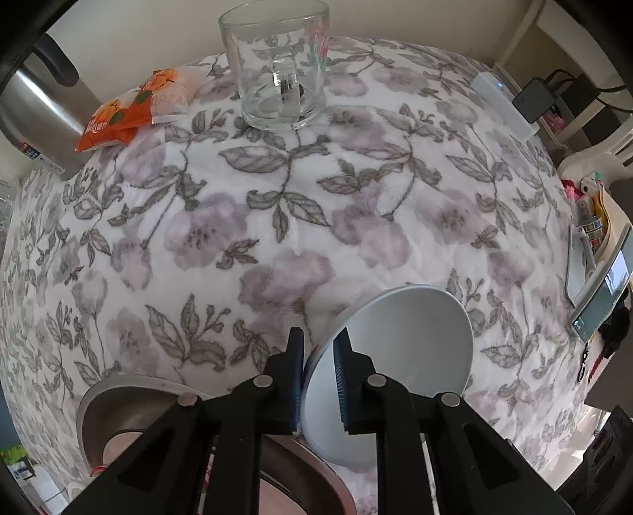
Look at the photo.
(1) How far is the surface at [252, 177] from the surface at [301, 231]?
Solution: Approx. 0.064 metres
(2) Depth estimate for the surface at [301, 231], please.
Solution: Approx. 0.182 metres
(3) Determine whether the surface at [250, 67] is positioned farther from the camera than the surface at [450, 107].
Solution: No
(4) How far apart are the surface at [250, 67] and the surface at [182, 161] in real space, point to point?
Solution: Approx. 0.108 metres
